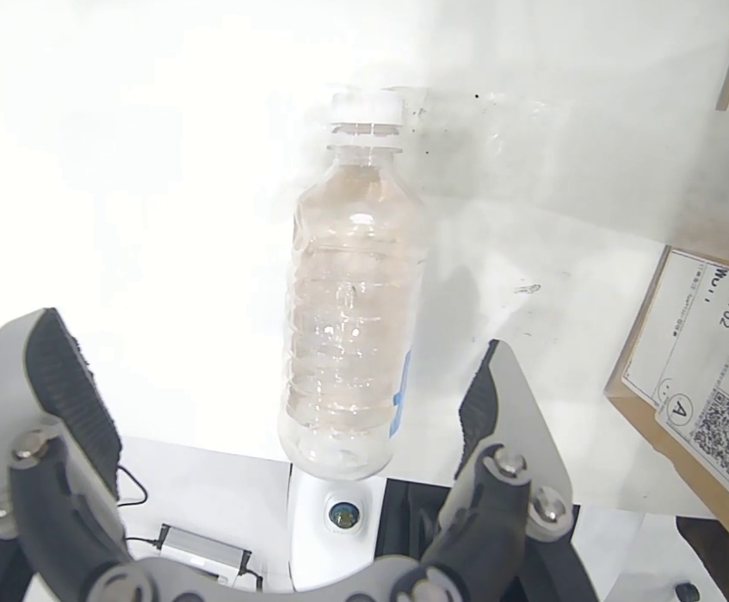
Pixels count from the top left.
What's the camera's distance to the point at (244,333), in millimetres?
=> 243 mm.
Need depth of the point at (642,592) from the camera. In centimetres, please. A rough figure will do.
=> 129 cm.
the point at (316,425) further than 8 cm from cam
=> Yes.
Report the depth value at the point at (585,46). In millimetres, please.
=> 202 mm.
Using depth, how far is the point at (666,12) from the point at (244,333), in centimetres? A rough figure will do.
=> 25 cm.
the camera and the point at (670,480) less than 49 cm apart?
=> Yes.
